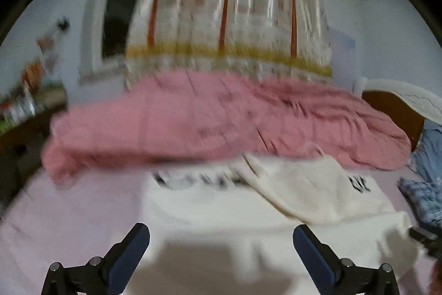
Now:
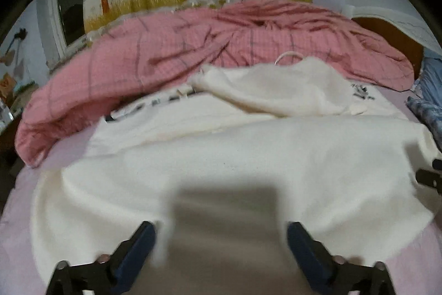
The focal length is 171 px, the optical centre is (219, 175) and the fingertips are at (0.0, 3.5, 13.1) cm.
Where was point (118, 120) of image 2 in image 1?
[170, 187]
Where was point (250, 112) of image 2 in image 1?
[283, 214]
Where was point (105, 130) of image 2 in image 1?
[157, 192]
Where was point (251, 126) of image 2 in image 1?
[290, 234]
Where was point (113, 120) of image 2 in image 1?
[164, 183]
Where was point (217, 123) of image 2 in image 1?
[264, 223]
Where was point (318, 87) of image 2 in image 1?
[330, 196]
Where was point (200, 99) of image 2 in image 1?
[246, 192]
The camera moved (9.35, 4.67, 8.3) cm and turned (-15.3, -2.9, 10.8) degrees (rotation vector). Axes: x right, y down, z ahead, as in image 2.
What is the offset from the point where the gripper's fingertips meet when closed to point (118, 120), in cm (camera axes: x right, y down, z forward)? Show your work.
Match in image 1: (170, 187)
Lens distortion: too large to triangulate
Depth by eye ~ 25.9 cm
Right of the camera ~ -18.3 cm
Down from the camera ~ -9.9 cm
Offset = (right, down, depth) - fingertips = (-18.3, -9.9, 25.9) - (0.0, 3.5, 13.1) = (-18.3, -13.4, 12.8) cm
Would closing now pinch that exact spot? no
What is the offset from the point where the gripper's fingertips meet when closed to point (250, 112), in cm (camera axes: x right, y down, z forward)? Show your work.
Match in image 1: (283, 214)
Lens distortion: too large to triangulate
Depth by eye ~ 17.6 cm
Right of the camera ~ 3.4 cm
Down from the camera ~ -6.8 cm
Offset = (right, down, depth) - fingertips = (3.4, -6.8, 17.6) - (0.0, 3.5, 13.1) = (3.4, -10.3, 4.5) cm
Would closing now pinch that exact spot? no
